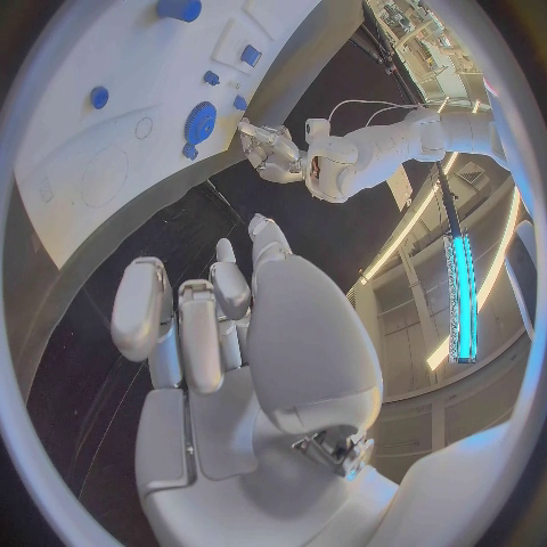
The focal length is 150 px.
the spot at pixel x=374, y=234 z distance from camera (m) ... 1.015
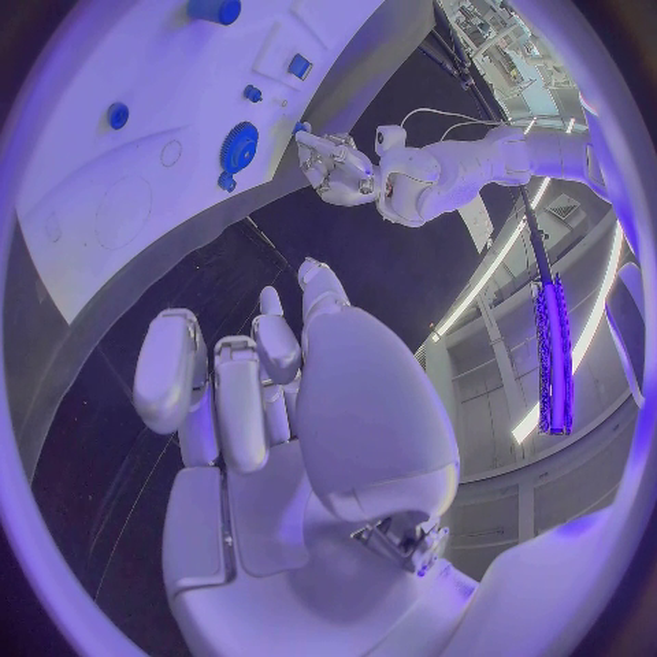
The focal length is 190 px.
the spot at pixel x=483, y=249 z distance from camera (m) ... 0.929
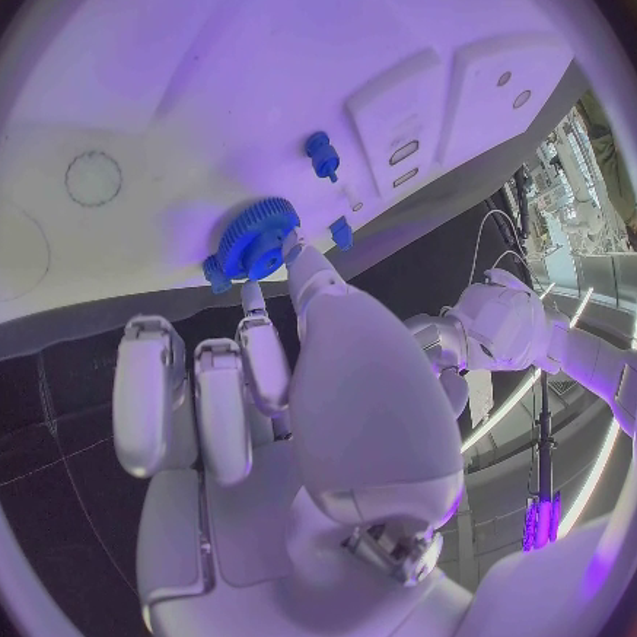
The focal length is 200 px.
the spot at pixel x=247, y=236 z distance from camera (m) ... 0.111
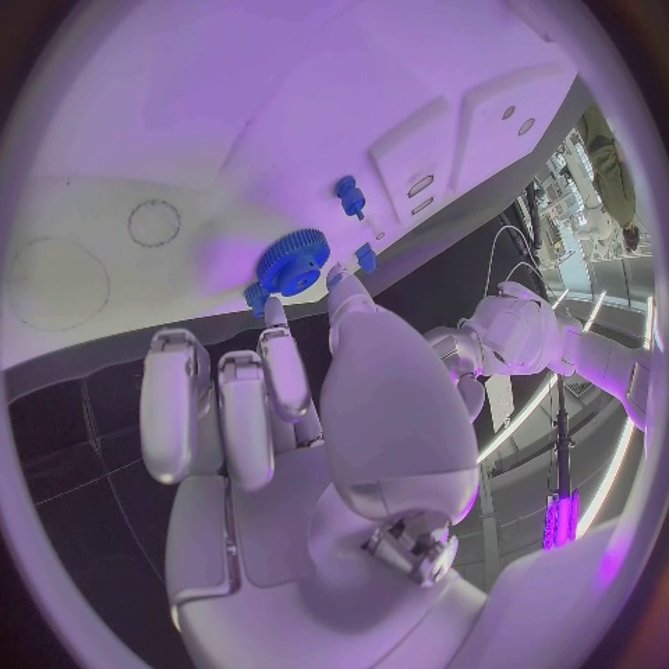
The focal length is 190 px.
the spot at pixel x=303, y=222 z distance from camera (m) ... 0.117
